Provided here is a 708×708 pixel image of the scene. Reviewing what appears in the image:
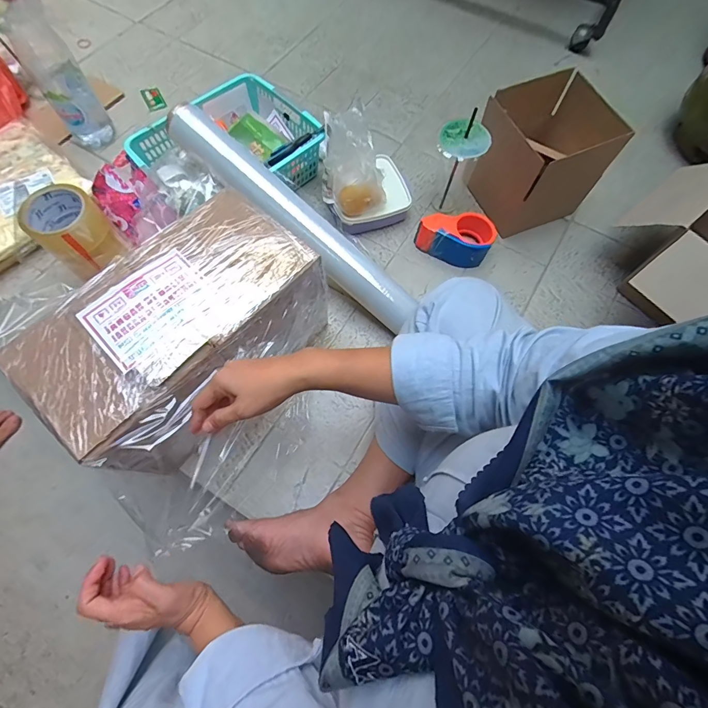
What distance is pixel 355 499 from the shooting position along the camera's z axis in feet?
1.74

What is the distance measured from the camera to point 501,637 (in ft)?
0.49

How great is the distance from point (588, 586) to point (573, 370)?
0.10 m

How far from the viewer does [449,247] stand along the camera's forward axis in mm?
702

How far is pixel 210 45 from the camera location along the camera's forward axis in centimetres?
99.9

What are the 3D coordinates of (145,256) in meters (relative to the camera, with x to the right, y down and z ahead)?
(-0.263, -0.124, 0.475)

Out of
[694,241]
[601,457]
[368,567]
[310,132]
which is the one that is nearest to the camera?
[601,457]

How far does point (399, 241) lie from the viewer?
2.445 ft

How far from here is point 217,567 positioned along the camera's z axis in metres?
0.73

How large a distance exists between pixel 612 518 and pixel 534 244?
2.252ft

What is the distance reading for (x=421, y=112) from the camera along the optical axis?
0.91 metres

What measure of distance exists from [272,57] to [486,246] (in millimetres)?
786

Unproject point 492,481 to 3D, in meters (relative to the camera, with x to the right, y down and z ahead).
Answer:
(0.079, 0.072, 0.214)

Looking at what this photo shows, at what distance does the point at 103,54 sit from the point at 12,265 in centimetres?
64.1

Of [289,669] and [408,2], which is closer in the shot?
[289,669]

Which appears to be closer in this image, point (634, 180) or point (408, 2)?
point (634, 180)

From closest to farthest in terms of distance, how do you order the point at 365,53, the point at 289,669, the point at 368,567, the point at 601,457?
the point at 601,457 → the point at 368,567 → the point at 289,669 → the point at 365,53

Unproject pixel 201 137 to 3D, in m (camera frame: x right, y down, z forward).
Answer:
(-0.243, -0.346, 0.600)

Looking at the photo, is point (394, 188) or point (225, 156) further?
point (394, 188)

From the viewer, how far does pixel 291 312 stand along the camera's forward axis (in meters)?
0.50

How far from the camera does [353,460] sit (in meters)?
0.59

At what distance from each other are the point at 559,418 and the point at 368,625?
16.1 cm

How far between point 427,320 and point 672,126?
0.90m
